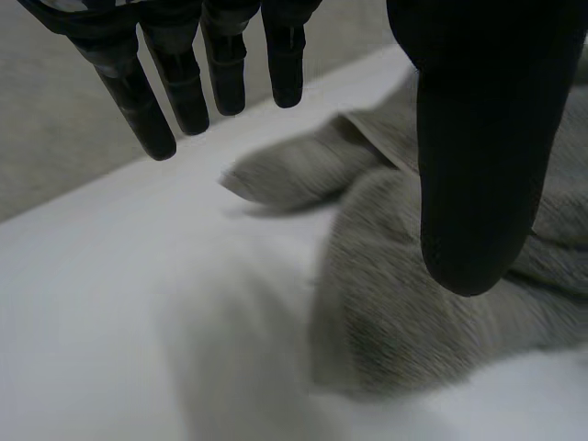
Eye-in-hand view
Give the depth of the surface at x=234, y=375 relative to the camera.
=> 20.0 cm
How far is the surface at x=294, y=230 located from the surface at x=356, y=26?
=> 70.9 cm
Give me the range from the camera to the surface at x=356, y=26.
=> 82.1 cm
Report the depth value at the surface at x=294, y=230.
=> 29.8 cm
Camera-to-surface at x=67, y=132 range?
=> 59.8 cm
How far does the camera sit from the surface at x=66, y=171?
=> 61.6 cm
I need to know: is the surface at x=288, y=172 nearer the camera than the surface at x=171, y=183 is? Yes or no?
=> yes
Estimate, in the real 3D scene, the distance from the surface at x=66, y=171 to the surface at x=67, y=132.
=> 6.6 cm
